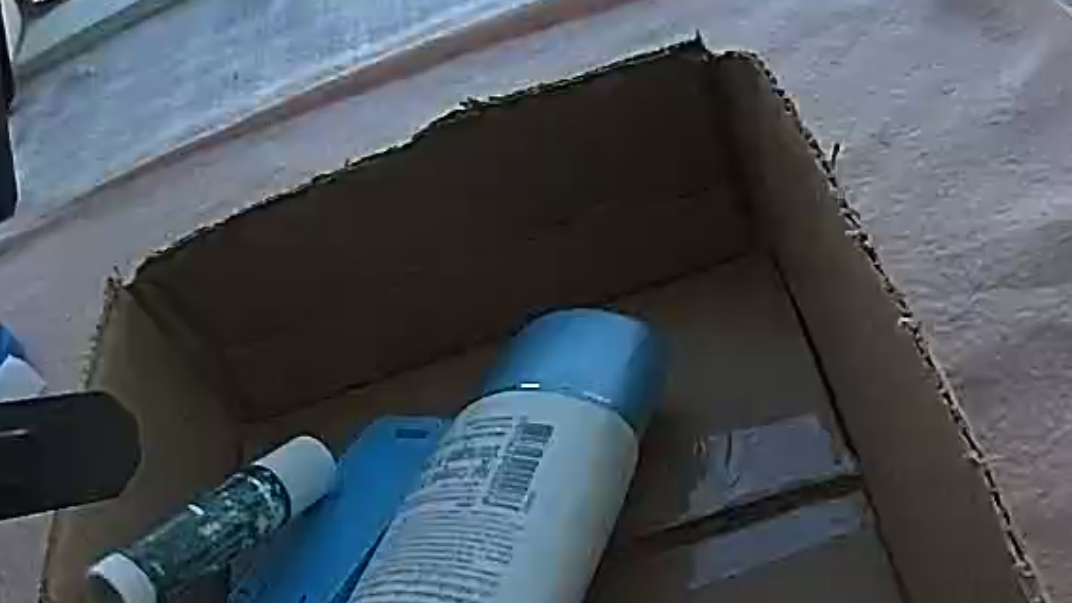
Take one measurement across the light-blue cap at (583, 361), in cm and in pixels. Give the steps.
True size ≈ 3.5 cm
Endpoints: (509, 343), (661, 380)
Size in the image = √((661 - 509)² + (380 - 343)²) = 156 px
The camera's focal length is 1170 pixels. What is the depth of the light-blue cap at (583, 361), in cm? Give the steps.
Distance from the camera = focal length × true size / size in the image = 1170 × 3.5 / 156 = 26.2 cm
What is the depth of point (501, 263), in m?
0.294
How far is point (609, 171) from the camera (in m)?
0.281
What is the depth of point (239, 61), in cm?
49.5
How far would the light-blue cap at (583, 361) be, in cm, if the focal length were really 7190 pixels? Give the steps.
Distance from the camera = focal length × true size / size in the image = 7190 × 3.5 / 156 = 161.3 cm
